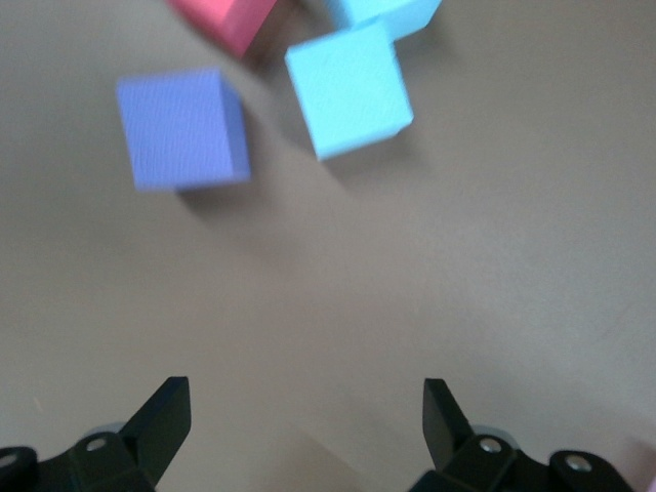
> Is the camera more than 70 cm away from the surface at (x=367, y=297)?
no
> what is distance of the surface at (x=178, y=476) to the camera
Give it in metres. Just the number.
0.330
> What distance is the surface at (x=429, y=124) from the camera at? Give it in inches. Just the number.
11.5
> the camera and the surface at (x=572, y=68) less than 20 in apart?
yes
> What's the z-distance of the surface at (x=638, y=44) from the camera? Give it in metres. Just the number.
0.285
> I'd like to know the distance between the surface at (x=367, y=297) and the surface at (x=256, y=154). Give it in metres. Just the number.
0.137
